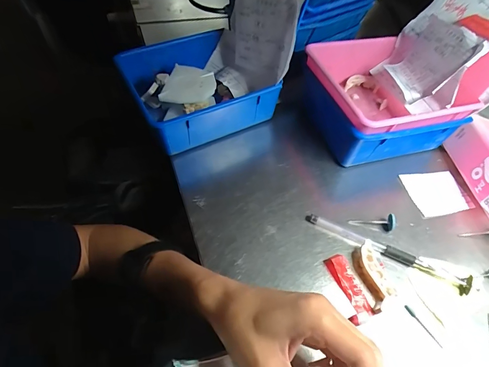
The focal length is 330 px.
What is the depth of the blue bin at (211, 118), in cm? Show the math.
Edges: (156, 129), (282, 82)
True size: about 17.7 cm
Size in pixels = sqrt((282 - 156)^2 + (129 - 82)^2) = 134 px
Distance = focal length * true size / size in pixels = 330 * 17.7 / 134 = 43.6 cm
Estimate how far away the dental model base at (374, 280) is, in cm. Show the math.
Edges: (358, 246), (389, 308)
True size: about 6.6 cm
Size in pixels = sqrt((389 - 358)^2 + (308 - 246)^2) = 69 px
Distance = focal length * true size / size in pixels = 330 * 6.6 / 69 = 31.6 cm
